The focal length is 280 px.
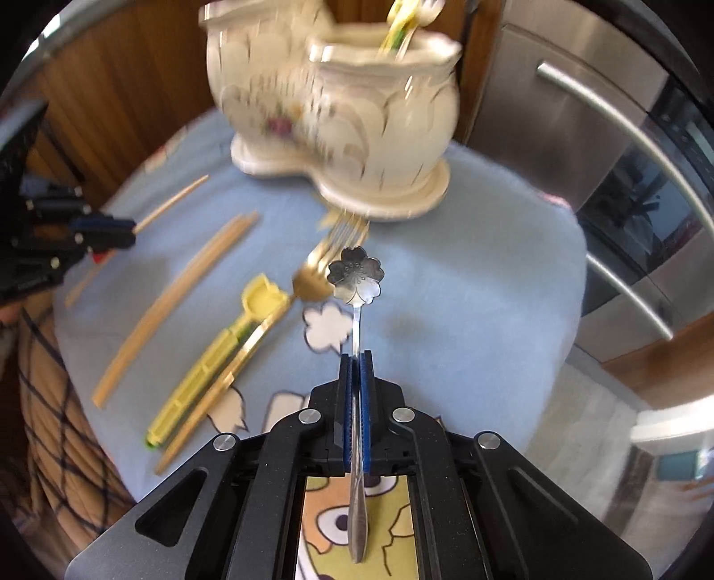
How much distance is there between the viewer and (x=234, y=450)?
2.43 inches

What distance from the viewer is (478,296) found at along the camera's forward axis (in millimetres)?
164

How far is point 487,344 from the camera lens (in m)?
0.152

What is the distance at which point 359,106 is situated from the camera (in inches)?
4.10

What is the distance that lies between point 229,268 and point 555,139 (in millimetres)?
398

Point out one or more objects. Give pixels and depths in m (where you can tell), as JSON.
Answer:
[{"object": "flower-headed spoon", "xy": [356, 277], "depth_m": 0.131}, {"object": "fork", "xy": [330, 254]}, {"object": "steel appliance", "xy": [625, 188]}, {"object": "white ceramic holder", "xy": [339, 112], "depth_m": 0.109}]

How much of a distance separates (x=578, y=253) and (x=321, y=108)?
227 mm

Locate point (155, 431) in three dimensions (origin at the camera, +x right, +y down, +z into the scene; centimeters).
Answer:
(-12.4, 8.4, 11.9)

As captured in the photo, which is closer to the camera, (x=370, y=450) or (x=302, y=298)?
(x=370, y=450)

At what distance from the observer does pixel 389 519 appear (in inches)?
4.41

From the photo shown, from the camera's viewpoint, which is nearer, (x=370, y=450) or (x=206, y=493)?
(x=206, y=493)

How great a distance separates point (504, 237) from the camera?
18.1 centimetres

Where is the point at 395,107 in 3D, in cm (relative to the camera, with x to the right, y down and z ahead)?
(1.7, -8.5, 10.3)

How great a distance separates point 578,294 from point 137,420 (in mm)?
337

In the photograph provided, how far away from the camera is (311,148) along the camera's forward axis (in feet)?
0.493

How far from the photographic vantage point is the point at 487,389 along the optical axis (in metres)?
0.141

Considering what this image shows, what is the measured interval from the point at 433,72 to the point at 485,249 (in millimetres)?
124

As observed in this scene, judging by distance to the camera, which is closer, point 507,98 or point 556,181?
point 507,98
